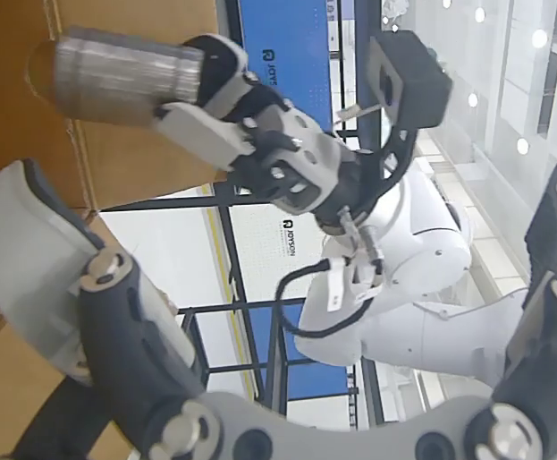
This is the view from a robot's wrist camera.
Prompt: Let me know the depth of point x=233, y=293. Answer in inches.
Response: 168.0 inches

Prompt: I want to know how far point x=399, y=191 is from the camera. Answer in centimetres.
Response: 31.9 centimetres

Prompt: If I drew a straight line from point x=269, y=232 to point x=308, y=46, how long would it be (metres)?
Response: 1.640 metres

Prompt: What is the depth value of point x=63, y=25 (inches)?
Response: 12.4 inches

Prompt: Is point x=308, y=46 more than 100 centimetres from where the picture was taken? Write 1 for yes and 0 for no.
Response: 1

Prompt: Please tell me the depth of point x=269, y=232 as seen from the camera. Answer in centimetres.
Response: 382.8 centimetres

